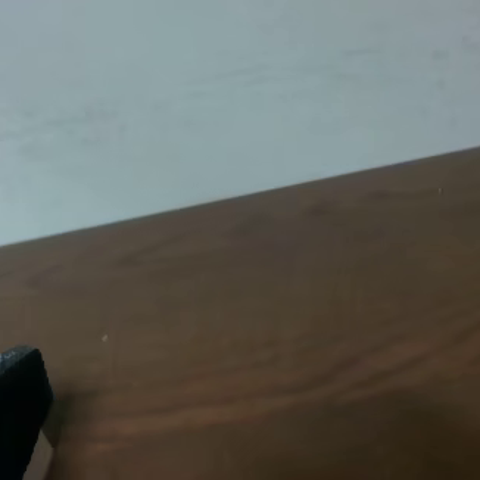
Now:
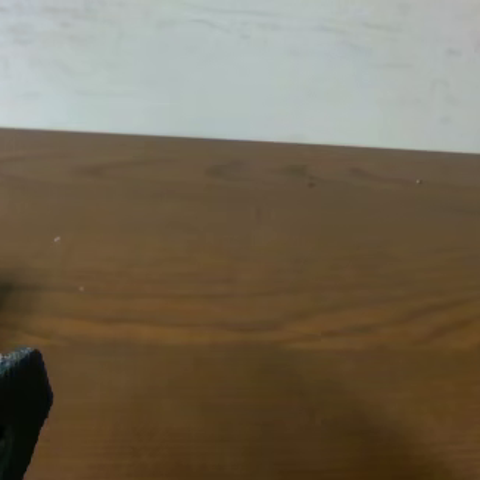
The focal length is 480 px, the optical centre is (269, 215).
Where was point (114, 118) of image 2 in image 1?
[135, 203]
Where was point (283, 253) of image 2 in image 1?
[320, 300]
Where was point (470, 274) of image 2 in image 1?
out of view
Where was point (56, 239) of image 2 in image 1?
[104, 338]
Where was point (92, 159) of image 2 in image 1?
[122, 248]
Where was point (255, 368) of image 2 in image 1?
[315, 430]
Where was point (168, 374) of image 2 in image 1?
[232, 455]
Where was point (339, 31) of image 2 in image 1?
[324, 67]
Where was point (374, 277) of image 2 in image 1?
[415, 304]
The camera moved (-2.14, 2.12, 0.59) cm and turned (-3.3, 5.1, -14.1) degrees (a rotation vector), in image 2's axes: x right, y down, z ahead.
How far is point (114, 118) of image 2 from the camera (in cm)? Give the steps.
Match in image 1: (135, 203)
Lens distortion: small
Without the rotation = (135, 203) rotated by (3.3, -5.1, 14.1) degrees = (98, 136)
Parallax in y = 136 − 118 = 18 px
Pixels from centre = 136 − 215 = -79 px
Depth = (focal length × move down − pixels from centre × move ahead) / parallax = (480 × 2.12 − (-79) × 0.59) / 18 = (1017.6 − (-46.61)) / 18 = 1064.21 / 18 = 59.1 cm
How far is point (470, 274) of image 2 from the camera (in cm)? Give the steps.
Match in image 1: out of view, so can't triangulate
Depth ≈ 41.2 cm
